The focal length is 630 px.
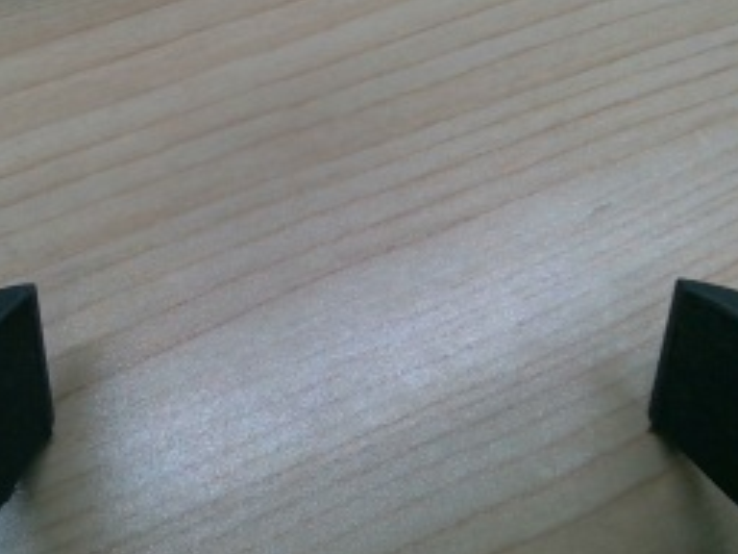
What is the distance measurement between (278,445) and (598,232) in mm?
69

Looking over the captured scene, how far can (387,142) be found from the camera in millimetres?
123

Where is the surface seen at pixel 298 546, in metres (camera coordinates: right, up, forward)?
(-0.011, -0.040, 0.092)

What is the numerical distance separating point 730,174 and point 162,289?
10.9cm

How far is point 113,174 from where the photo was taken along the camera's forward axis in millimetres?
114

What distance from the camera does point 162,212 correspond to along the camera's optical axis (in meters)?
0.112

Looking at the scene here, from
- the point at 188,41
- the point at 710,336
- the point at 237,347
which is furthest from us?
the point at 188,41

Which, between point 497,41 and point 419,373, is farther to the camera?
point 497,41

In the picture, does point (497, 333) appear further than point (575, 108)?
No

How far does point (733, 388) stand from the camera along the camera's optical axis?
0.258 ft

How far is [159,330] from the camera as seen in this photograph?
0.103 m

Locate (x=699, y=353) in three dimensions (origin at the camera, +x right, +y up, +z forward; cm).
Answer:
(4.0, -0.9, 8.4)

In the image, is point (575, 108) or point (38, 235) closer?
point (38, 235)

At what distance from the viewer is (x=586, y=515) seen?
99mm

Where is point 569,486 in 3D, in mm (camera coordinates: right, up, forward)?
(30, -32, 101)

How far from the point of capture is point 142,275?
106mm

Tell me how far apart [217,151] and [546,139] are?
6.4cm

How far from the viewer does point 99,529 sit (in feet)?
0.291

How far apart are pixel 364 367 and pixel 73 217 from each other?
0.059 meters

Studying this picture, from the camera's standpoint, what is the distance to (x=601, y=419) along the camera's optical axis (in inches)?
4.16

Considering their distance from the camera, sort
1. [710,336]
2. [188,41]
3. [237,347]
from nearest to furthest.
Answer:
[710,336] < [237,347] < [188,41]

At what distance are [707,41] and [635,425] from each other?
8.8 cm

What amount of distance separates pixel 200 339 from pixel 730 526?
0.281ft
